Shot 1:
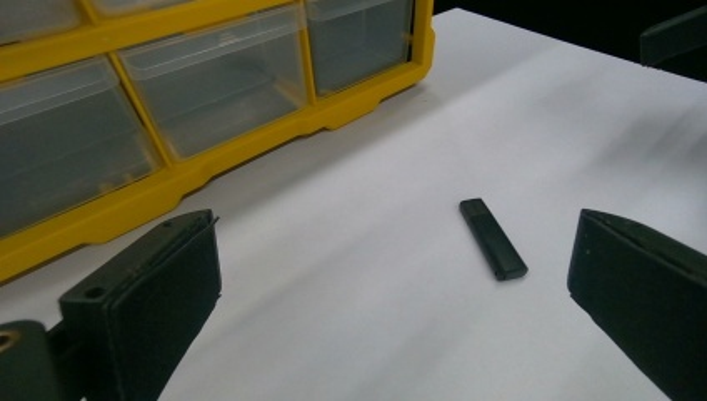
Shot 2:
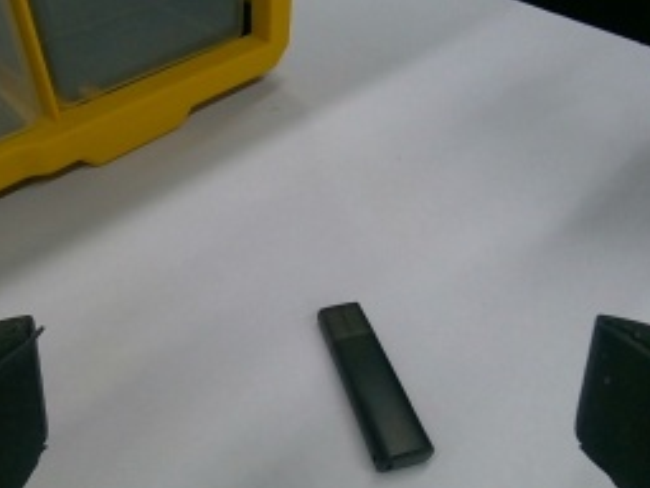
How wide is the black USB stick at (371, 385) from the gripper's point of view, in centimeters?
1.7cm
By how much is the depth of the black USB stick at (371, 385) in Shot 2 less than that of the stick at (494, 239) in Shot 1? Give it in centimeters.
4.3cm
